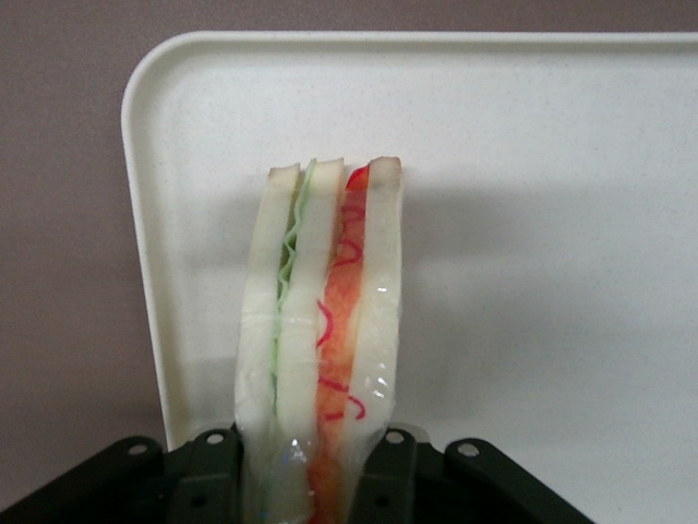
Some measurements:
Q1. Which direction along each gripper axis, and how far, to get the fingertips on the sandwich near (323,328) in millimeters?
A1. 3 right, 39 up and 26 back

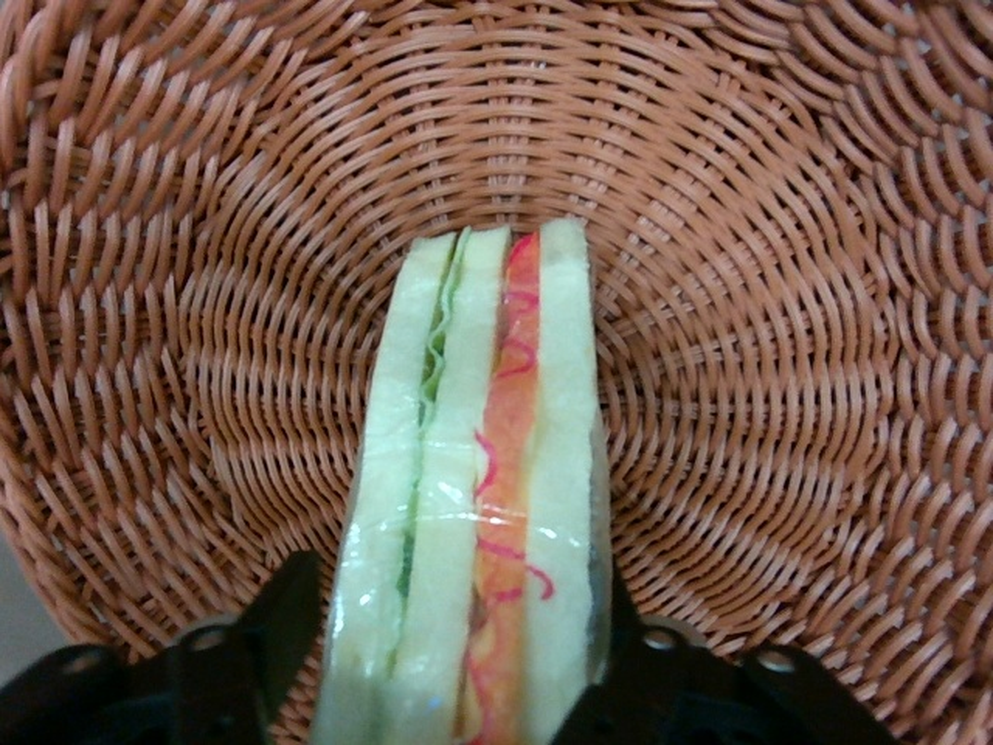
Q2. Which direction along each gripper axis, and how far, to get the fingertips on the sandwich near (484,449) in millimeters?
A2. 9 right, 45 up and 35 back

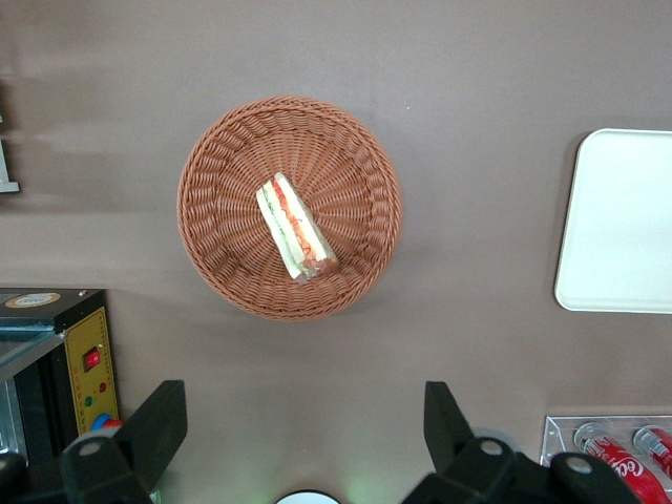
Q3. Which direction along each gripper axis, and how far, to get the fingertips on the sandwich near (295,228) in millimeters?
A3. 38 left, 32 up and 341 forward

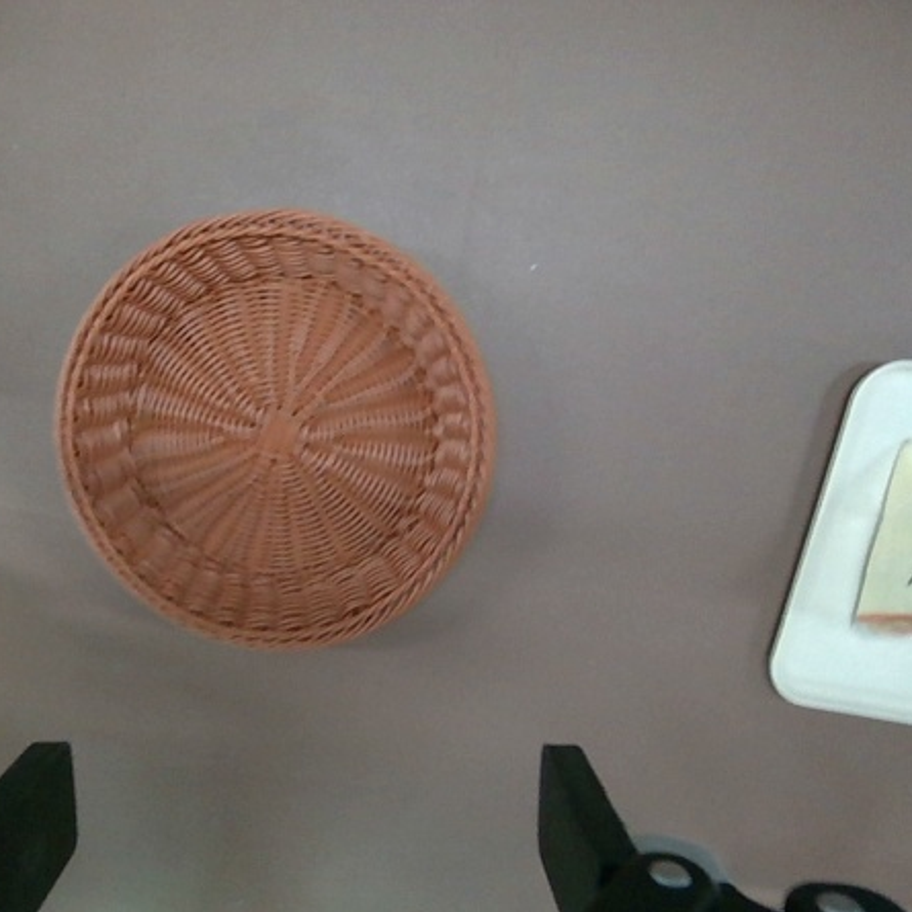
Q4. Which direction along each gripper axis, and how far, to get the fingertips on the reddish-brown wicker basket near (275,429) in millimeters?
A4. 55 left, 36 up and 419 forward

